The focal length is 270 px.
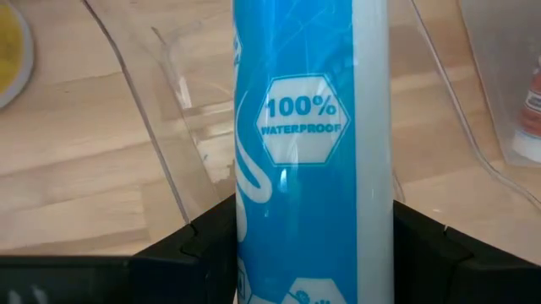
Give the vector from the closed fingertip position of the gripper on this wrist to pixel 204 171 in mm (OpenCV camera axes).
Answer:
(-66, -6, 113)

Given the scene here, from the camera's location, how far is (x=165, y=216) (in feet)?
0.713

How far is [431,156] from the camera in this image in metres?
0.248

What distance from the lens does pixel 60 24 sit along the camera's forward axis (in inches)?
8.60

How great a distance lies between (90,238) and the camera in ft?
0.690

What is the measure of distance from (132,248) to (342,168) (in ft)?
0.683

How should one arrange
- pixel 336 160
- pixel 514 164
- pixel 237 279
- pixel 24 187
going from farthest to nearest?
pixel 514 164, pixel 24 187, pixel 237 279, pixel 336 160

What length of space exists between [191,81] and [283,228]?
0.631 feet

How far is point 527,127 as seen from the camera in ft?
0.725

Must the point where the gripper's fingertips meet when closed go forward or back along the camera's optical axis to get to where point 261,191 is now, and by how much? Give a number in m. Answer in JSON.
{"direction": "back", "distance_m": 0.042}

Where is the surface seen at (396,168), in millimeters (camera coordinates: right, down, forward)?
(109, 12, 241)

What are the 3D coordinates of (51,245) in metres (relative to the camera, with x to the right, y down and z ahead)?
(-0.170, 0.069, 0.207)

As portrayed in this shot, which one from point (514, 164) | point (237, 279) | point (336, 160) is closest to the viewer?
point (336, 160)

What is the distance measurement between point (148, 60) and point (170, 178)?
99 mm

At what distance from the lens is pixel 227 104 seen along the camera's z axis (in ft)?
0.750

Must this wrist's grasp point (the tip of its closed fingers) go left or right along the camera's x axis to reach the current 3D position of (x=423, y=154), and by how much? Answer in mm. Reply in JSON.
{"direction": "right", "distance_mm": 127}

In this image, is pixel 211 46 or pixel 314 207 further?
pixel 211 46

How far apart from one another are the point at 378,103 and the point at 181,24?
0.215 meters

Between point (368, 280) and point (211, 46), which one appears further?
point (211, 46)

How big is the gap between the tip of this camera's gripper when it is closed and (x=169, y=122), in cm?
15.4

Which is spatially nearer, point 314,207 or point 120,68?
point 314,207

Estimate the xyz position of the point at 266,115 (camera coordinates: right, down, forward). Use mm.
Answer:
(-1, -10, 67)

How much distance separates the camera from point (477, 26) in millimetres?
245

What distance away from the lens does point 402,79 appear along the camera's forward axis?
0.844 feet

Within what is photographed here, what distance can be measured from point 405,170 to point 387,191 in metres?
0.193

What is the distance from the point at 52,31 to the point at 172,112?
0.377ft

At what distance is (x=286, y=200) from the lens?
6.5cm
